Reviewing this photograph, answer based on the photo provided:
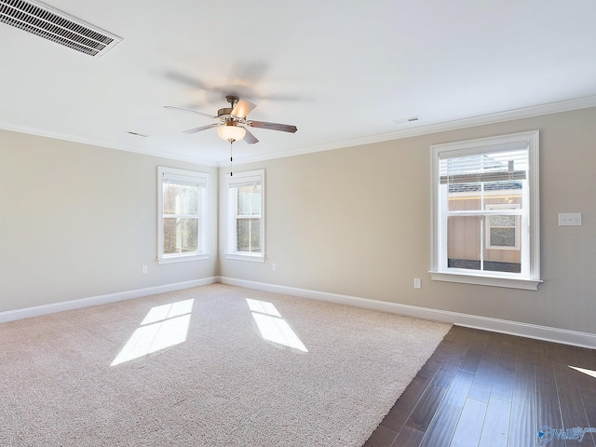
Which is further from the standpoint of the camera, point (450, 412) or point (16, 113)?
point (16, 113)

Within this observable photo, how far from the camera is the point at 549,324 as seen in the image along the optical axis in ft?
10.8

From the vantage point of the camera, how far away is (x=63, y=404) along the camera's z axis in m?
2.12

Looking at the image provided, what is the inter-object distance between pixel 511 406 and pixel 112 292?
16.6ft

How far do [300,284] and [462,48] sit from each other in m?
3.90

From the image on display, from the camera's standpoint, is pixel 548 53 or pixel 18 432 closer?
pixel 18 432

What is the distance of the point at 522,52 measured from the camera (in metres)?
2.27

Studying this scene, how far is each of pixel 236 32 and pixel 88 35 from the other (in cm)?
96

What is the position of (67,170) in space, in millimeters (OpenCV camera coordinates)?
(-3193, -729, 4379)

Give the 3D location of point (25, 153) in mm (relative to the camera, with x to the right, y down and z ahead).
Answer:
(-3461, -893, 4016)

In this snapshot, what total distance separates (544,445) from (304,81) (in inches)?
117

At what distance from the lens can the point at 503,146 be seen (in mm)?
3537

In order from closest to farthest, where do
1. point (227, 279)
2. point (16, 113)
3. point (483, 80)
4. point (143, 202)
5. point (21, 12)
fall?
point (21, 12) → point (483, 80) → point (16, 113) → point (143, 202) → point (227, 279)

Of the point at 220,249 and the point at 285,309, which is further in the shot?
the point at 220,249

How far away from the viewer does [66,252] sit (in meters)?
4.37

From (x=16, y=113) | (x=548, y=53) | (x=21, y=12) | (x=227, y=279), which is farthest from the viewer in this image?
(x=227, y=279)

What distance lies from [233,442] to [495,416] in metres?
1.65

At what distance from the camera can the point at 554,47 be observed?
219cm

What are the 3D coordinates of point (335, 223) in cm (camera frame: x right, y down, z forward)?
(58, 1, 482)

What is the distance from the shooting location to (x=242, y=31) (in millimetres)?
2016

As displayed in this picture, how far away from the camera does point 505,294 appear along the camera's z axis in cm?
352

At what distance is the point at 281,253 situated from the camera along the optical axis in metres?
5.45

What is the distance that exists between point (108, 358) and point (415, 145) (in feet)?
13.5
